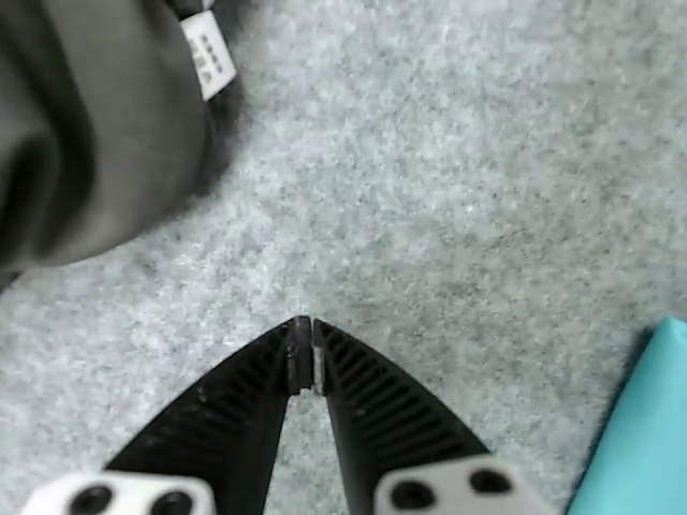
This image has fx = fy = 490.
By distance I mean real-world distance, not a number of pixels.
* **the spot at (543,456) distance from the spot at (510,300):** 4.9 centimeters
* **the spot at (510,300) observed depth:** 13.0 centimeters
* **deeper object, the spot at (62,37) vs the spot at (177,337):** the spot at (177,337)
